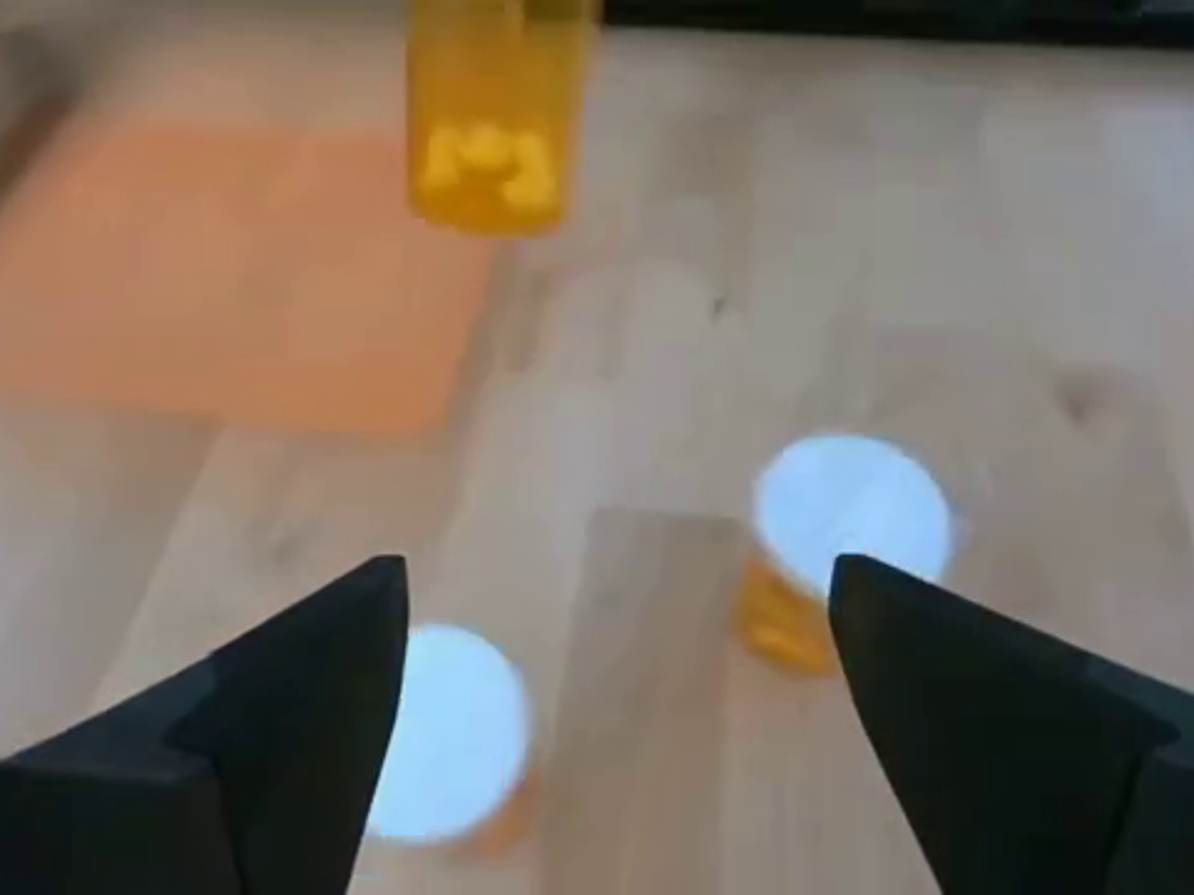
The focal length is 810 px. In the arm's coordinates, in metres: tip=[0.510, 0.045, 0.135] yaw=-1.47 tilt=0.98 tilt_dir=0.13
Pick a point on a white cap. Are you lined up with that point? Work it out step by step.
White cap: at (458, 742)
Spot straight below the gripper: (615, 815)
Error right in the picture ≈ -0.033 m
Error up in the picture ≈ 0.000 m
Picture right, in the arm's axes = (cos(yaw), sin(yaw)) = (cos(-1.47), sin(-1.47)) = (0.101, -0.995)
Picture up, in the arm's axes = (-sin(yaw), cos(yaw)) = (0.995, 0.101)
Move = error right × picture right + error up × picture up = -0.033 × (0.101, -0.995) + 0.000 × (0.995, 0.101) = (-0.003, 0.033) m
Target = tip + move = (0.510, 0.045) + (-0.003, 0.033) = (0.507, 0.078) m
Length of the move = √((-0.003)² + 0.033²) = 0.033 m
Lined up (within 0.02 m)? 0.033 ≥ 0.02, so no
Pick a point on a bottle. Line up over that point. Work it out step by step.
Bottle: at (498, 50)
Spot straight below the gripper: (615, 815)
Error right in the picture ≈ -0.013 m
Error up in the picture ≈ 0.040 m
Picture right, in the arm's axes = (cos(yaw), sin(yaw)) = (cos(-1.47), sin(-1.47)) = (0.101, -0.995)
Picture up, in the arm's axes = (-sin(yaw), cos(yaw)) = (0.995, 0.101)
Move = error right × picture right + error up × picture up = -0.013 × (0.101, -0.995) + 0.040 × (0.995, 0.101) = (0.038, 0.017) m
Target = tip + move = (0.510, 0.045) + (0.038, 0.017) = (0.548, 0.062) m
Length of the move = √(0.038² + 0.017²) = 0.042 m
Lined up before moving (within 0.02 m)? 0.042 ≥ 0.02, so no
